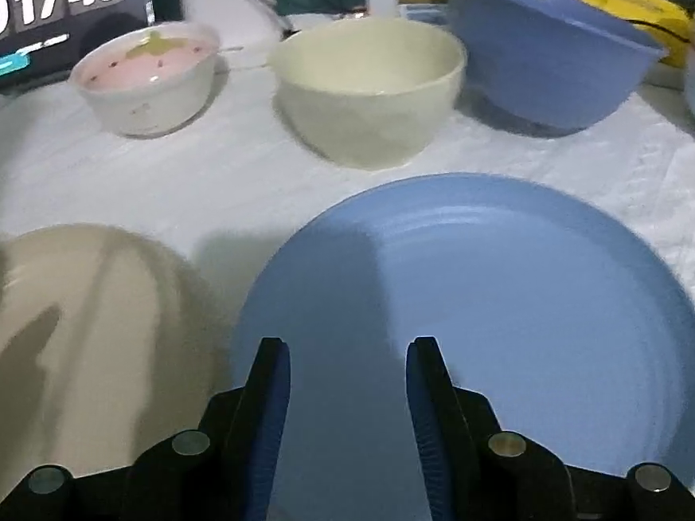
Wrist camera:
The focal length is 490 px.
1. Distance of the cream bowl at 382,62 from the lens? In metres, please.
Estimated at 0.340 metres.
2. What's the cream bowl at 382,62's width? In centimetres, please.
My estimate is 10.4 centimetres.
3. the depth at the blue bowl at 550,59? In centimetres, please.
Looks like 25.0 centimetres.
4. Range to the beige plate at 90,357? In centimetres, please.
I'd say 20.7 centimetres.
